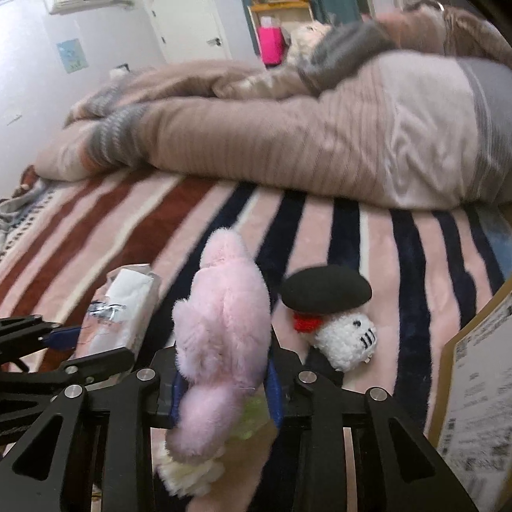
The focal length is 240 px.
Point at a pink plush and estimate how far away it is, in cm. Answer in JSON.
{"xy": [224, 320], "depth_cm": 9.0}
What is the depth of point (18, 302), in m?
0.281
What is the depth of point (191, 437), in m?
0.073
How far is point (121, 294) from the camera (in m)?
0.172
